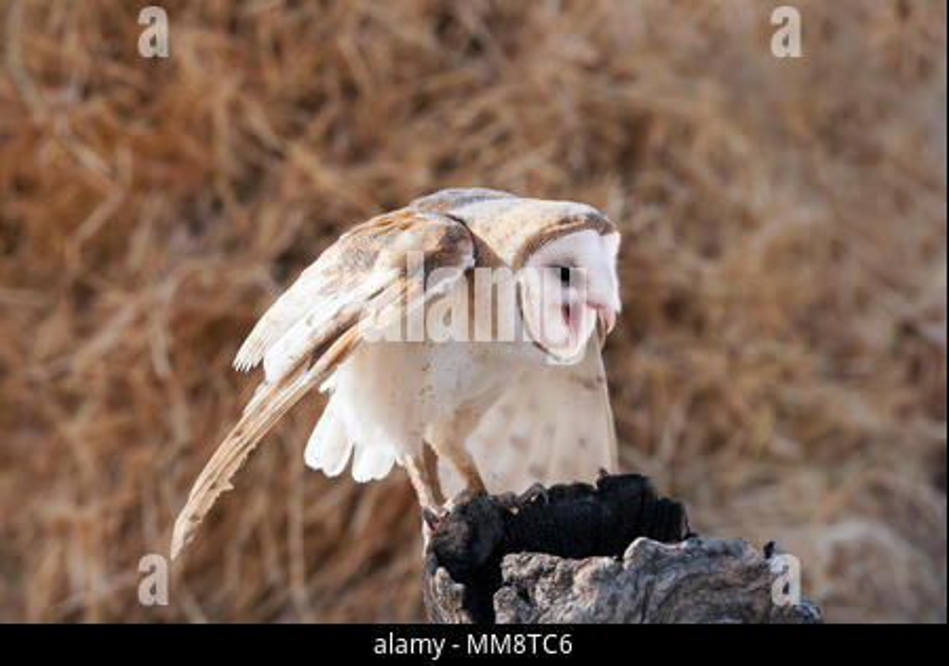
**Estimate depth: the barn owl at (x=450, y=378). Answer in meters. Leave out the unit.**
1.10

